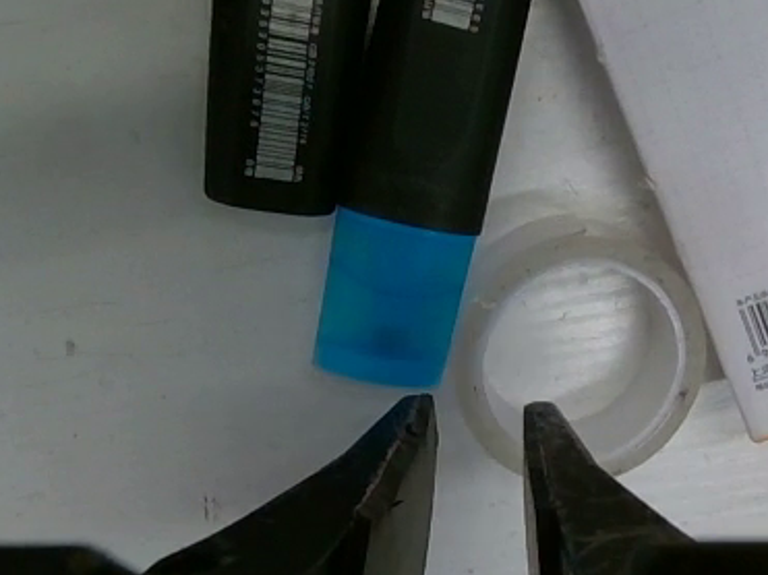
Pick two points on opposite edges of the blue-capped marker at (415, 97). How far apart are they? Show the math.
True span ≈ 2.6 cm
Endpoints: (360, 85), (505, 118)
Apparent span = √((505 − 360)² + (118 − 85)²) = 149 px
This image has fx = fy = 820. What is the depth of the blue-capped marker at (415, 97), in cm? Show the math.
Distance from the camera = focal length × true span ÷ apparent span = 820 × 2.6 ÷ 149 = 14.3 cm
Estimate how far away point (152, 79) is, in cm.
15.1
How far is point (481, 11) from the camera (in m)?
0.138
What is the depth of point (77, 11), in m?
0.146
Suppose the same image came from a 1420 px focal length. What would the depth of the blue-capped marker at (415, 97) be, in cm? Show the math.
Distance from the camera = focal length × true span ÷ apparent span = 1420 × 2.6 ÷ 149 = 24.8 cm
